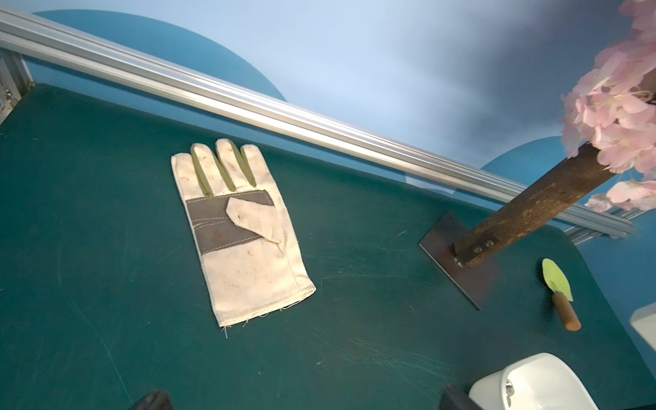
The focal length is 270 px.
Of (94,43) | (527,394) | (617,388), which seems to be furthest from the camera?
(617,388)

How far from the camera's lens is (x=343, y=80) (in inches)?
16.28

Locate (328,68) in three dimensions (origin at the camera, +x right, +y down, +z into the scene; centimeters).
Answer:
(-0.2, -17.5, 40.1)

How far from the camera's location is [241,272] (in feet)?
1.023

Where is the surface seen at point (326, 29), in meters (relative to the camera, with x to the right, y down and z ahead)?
(-0.005, -0.204, 0.368)

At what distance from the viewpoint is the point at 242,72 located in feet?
1.289

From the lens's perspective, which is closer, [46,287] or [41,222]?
[46,287]

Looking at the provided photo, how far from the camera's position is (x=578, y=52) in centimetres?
41.1

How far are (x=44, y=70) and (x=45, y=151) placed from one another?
0.405ft

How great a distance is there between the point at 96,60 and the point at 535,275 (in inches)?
30.63

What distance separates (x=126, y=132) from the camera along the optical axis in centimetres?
35.9

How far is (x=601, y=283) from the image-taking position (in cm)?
65.4

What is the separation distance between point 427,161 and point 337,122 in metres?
0.172

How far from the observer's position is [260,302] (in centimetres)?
30.2

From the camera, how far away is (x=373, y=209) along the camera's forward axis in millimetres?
471

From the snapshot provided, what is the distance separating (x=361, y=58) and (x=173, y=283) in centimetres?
35.8

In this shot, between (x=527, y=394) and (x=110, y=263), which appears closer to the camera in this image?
(x=110, y=263)

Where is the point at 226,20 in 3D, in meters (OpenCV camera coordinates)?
(-0.127, -0.210, 0.349)

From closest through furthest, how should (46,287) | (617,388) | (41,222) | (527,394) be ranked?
1. (46,287)
2. (41,222)
3. (527,394)
4. (617,388)

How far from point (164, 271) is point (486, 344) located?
0.458m

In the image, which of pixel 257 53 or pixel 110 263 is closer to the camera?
pixel 110 263

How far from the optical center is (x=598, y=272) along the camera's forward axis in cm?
67.0

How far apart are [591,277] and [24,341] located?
0.956m
